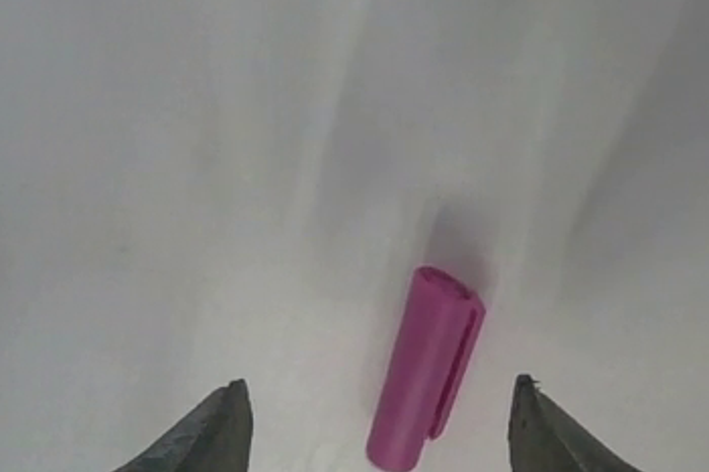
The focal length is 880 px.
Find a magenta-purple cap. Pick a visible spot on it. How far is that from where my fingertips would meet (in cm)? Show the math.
Where the fingertips would meet: pixel (378, 401), depth ≈ 14.9 cm
Magenta-purple cap: pixel (442, 306), depth ≈ 15.8 cm
Ahead = object depth - fingertip depth = 15.8 - 14.9 = 0.9 cm
Right of the fingertips ≈ 1.1 cm
Down from the fingertips ≈ -1.6 cm
Distance = √(ahead² + right² + down²) = √(0.9² + 1.1² + (-1.6)²) = 2.1 cm
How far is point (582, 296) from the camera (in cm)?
16.0
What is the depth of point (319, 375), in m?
0.18
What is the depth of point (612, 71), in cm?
14.3
